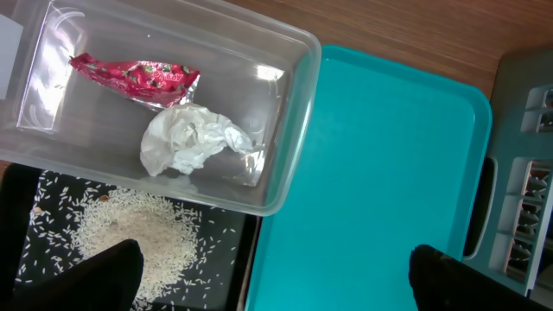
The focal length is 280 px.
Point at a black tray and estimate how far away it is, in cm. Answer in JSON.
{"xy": [215, 258], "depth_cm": 36.5}
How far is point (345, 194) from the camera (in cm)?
39.3
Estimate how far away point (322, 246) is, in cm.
38.9
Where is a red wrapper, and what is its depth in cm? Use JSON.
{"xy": [133, 77], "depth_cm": 31.2}
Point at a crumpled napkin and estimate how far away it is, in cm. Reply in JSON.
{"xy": [194, 137], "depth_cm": 32.8}
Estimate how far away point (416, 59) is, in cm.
40.8
